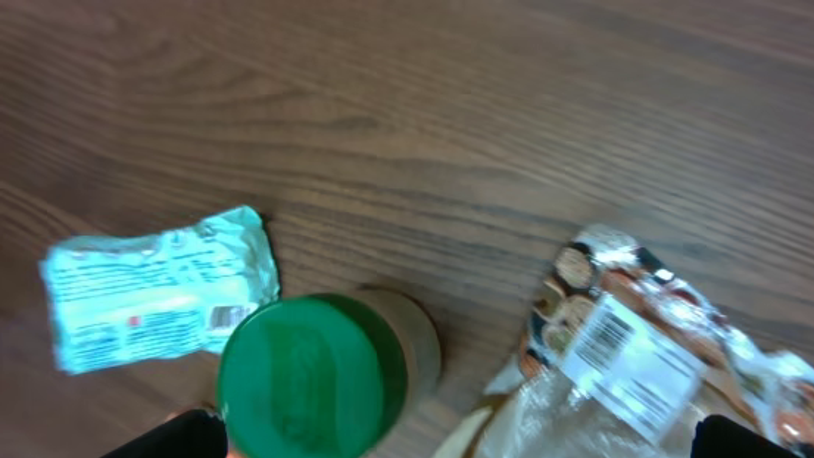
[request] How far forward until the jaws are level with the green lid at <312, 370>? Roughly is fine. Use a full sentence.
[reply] To be level with the green lid at <312, 370>, the gripper must still advance 6 cm.
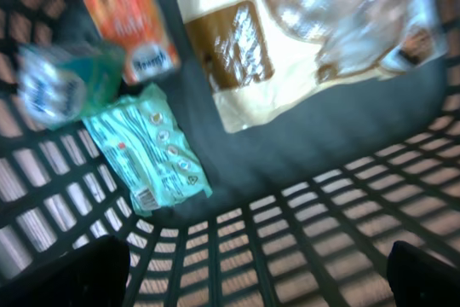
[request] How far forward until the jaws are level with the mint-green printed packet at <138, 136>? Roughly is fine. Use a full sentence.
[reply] To be level with the mint-green printed packet at <138, 136>, the gripper must still advance 16 cm.
